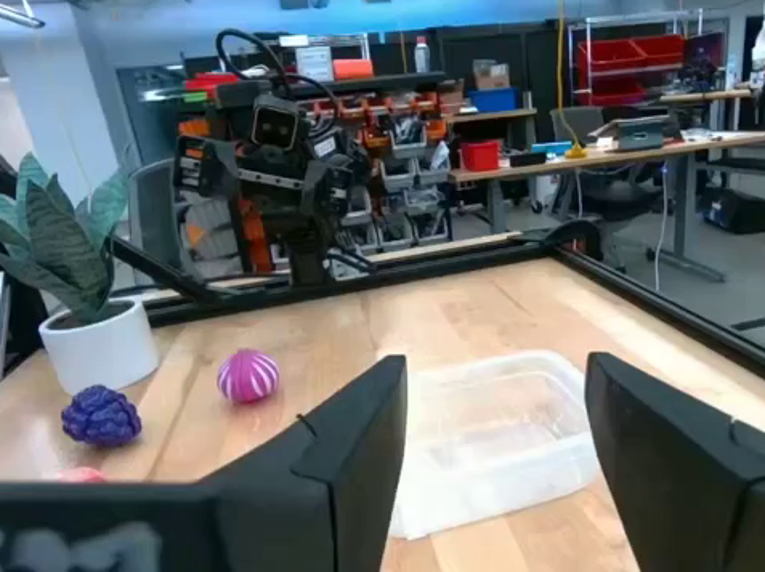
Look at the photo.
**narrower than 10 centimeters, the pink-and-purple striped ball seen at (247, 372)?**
yes

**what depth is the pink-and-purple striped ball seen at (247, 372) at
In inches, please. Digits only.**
18.7

